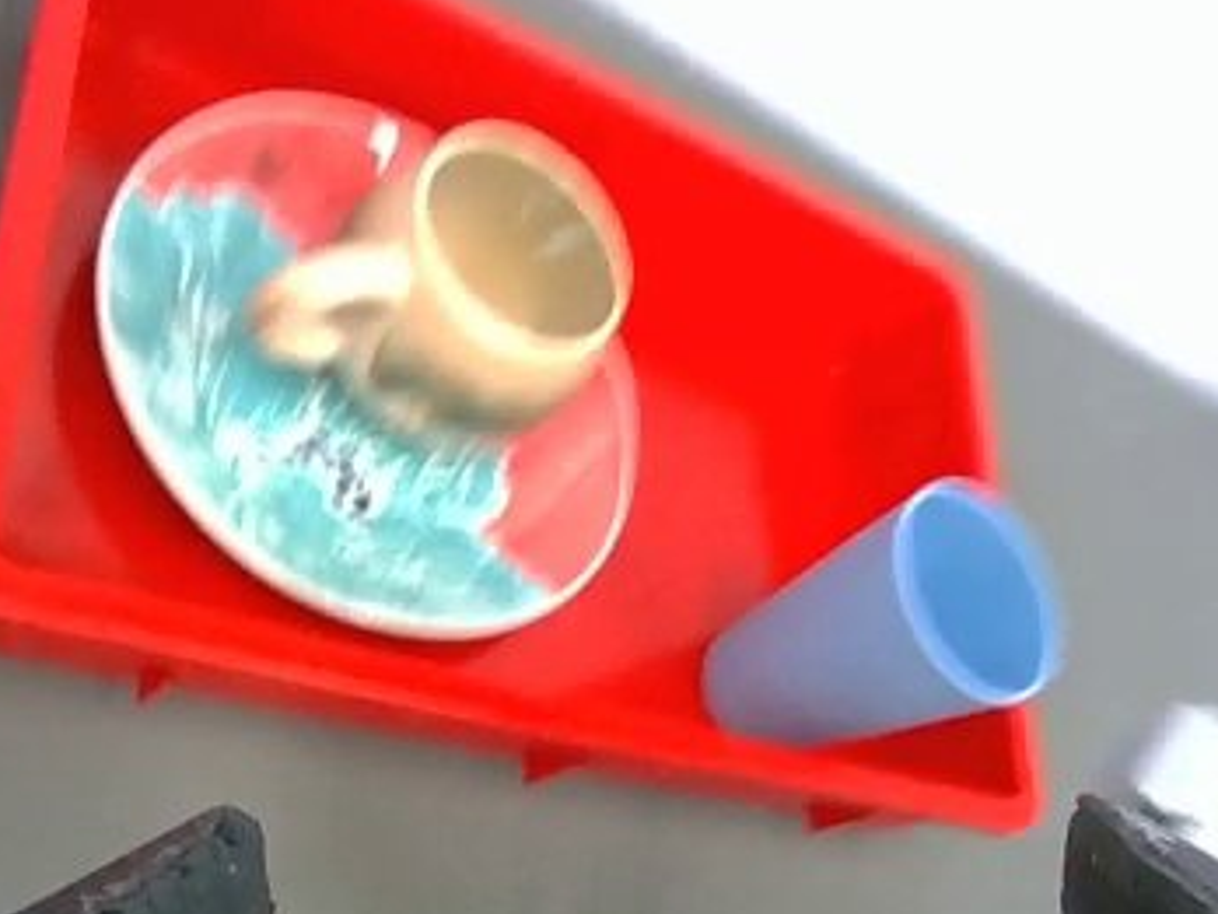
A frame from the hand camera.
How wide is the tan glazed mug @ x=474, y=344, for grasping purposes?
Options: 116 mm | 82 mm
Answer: 116 mm
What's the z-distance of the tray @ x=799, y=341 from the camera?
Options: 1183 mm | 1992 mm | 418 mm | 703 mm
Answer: 703 mm
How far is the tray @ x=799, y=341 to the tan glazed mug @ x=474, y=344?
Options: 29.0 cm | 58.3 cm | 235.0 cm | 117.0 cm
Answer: 29.0 cm
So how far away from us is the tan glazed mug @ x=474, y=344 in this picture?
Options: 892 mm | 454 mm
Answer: 454 mm
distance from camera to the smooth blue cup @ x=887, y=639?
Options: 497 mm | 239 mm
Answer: 497 mm
